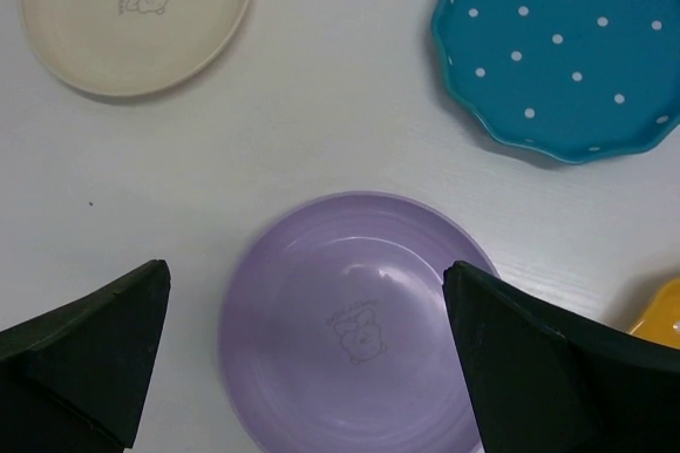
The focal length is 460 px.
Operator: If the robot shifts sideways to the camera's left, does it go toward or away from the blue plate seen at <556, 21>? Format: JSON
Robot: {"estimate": "away from"}
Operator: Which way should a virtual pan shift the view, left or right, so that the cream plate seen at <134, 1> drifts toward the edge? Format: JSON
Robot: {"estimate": "right"}
